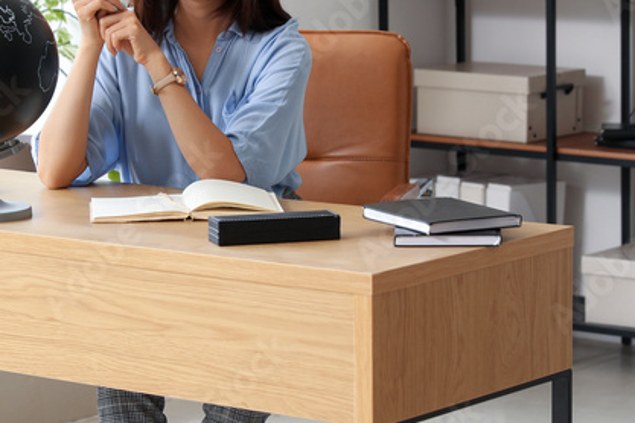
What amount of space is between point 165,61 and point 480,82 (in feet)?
7.51

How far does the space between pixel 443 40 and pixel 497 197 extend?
29.5 inches

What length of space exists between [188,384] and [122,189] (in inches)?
23.8

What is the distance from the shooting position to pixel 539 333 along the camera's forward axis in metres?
2.64

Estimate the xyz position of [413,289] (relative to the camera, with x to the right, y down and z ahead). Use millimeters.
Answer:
(128, 105, 2425)

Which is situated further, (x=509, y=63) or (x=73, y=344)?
(x=509, y=63)

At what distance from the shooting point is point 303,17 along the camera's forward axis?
16.5 feet

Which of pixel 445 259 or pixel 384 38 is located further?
pixel 384 38

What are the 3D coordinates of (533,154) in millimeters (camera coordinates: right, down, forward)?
(600, -158, 5048)

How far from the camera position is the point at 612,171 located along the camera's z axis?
5.36 meters

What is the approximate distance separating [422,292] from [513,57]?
3146mm

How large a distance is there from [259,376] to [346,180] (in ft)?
3.49

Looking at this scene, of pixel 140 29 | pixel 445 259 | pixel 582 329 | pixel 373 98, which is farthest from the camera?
pixel 582 329

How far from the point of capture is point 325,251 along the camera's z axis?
253 centimetres

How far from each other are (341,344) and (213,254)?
0.24m

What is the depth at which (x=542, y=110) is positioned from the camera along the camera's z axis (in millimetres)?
5109

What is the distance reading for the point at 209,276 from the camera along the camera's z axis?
8.27 ft

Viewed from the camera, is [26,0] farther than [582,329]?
No

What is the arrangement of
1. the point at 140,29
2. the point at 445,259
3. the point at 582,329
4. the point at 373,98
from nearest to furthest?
the point at 445,259 < the point at 140,29 < the point at 373,98 < the point at 582,329

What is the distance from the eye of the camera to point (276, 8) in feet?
10.3

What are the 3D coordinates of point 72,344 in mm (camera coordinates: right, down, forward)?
(-362, 197, 2670)

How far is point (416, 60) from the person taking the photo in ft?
18.2

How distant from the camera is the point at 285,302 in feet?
8.06
